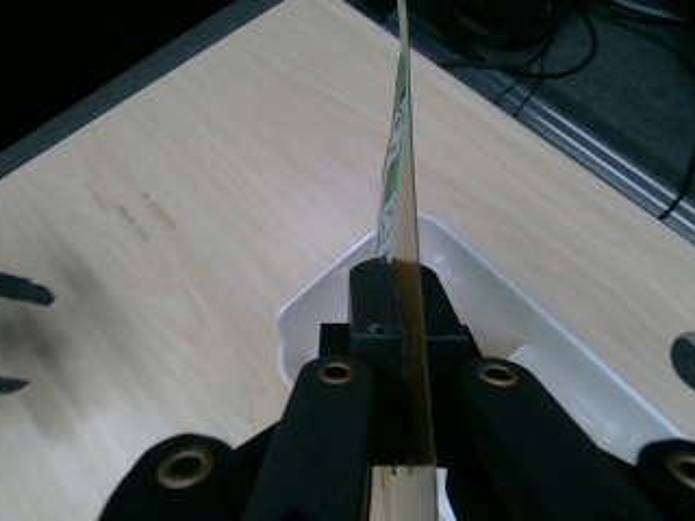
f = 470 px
If I'm looking through this camera, how far away is the tray seen at 552,335 in m? Roughly is fine.
=> 0.29
In this image, which is closer: the point at 51,220 or the point at 594,365?
=> point at 594,365
How far apart, point to point, are the tray seen at 552,335 and the point at 51,220 in m? Roughly is fine.
=> 0.44
depth of the point at 489,291
I need it in m. Roughly is fine.
=> 0.32
From where this photo was taken, how far away is the point at 333,246 in m? Roughly is fine.
=> 0.42
Say the depth of the point at 279,161. I need it in m. Roughly is fine.
=> 0.46
